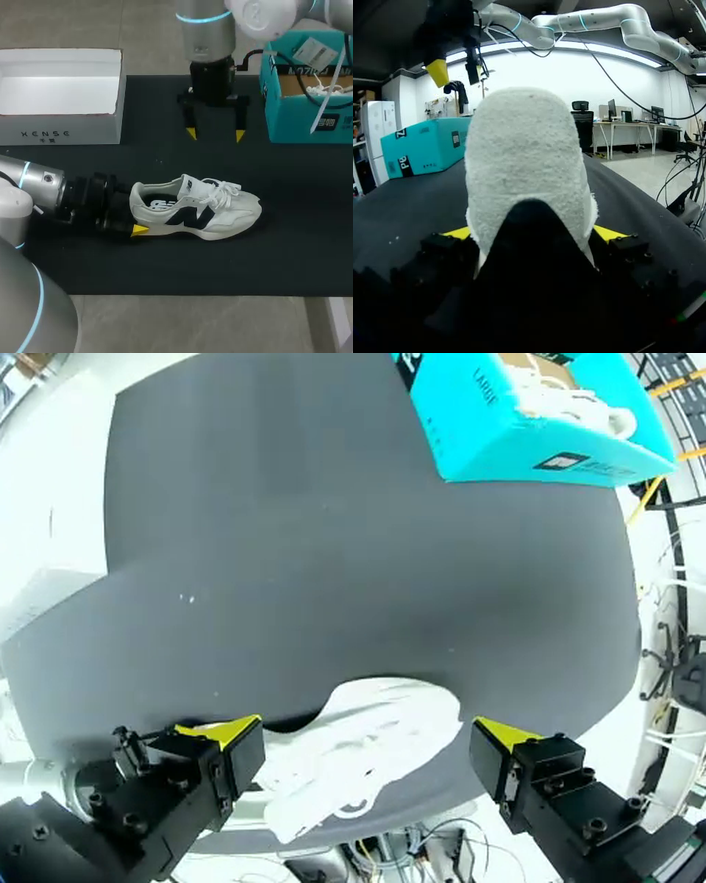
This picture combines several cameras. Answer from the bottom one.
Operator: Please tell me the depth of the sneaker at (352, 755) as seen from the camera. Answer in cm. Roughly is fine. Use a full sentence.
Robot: The range from the camera to the sneaker at (352, 755) is 20 cm.
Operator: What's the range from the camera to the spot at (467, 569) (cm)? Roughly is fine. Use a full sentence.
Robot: From where the picture was taken, the spot at (467, 569) is about 29 cm away.
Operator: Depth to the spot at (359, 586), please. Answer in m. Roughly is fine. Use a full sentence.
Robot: Relative to the camera, the spot at (359, 586) sits at a depth of 0.28 m.
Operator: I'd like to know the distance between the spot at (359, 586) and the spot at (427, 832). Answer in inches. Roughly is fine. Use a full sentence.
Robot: As the crow flies, the spot at (359, 586) to the spot at (427, 832) is 39 in.
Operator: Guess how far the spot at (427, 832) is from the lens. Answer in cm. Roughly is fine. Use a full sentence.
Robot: The depth of the spot at (427, 832) is 80 cm.
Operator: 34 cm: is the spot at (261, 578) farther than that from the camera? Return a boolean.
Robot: False
